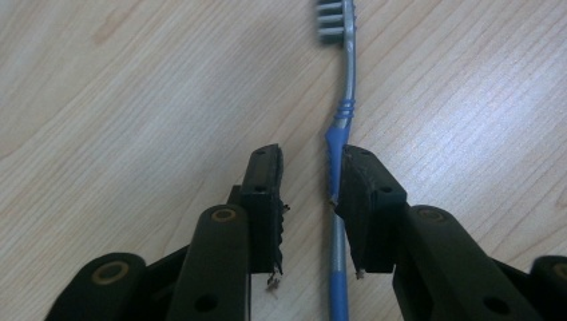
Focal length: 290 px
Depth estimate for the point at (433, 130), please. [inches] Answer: 5.5 in
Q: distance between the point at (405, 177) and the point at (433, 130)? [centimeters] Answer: 2.6 cm
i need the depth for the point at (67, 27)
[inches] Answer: 6.0 in
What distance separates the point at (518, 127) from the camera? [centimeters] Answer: 13.6 cm
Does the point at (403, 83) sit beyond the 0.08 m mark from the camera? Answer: yep
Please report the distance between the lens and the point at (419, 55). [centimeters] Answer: 13.9 cm
